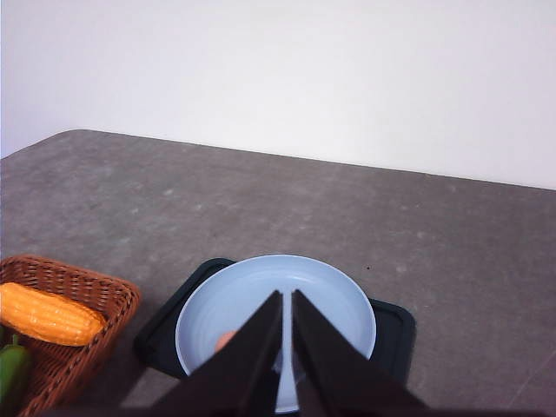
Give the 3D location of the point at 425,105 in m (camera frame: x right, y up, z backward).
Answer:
(0.237, 0.173, -0.671)

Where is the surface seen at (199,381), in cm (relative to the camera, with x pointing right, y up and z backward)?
(-1.6, -3.2, -7.3)

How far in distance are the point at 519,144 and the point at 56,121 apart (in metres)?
1.024

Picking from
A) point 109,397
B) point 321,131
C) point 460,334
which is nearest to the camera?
point 109,397

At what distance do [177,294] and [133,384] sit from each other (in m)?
0.113

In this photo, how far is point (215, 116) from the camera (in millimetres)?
828

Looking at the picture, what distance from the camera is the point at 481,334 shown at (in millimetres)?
416

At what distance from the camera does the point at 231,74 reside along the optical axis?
0.769m

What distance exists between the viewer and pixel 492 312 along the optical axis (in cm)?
44.2

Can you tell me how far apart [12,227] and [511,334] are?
2.297 ft

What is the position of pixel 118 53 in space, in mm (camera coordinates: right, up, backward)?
(-353, 326, -835)

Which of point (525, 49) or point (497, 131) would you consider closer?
point (525, 49)

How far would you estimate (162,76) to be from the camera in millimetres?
825

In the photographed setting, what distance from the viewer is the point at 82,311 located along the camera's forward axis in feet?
1.303

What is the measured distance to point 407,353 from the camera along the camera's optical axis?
0.392m

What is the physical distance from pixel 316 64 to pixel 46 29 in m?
0.619

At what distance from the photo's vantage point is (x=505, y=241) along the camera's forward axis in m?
0.550

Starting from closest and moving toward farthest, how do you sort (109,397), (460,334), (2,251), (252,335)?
(252,335) → (109,397) → (460,334) → (2,251)

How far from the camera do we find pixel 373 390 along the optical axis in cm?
7.0

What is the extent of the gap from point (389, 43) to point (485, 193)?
29.4cm

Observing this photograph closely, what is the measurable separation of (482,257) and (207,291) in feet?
1.173

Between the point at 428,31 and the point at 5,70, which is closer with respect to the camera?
the point at 428,31

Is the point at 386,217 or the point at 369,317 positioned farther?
the point at 386,217
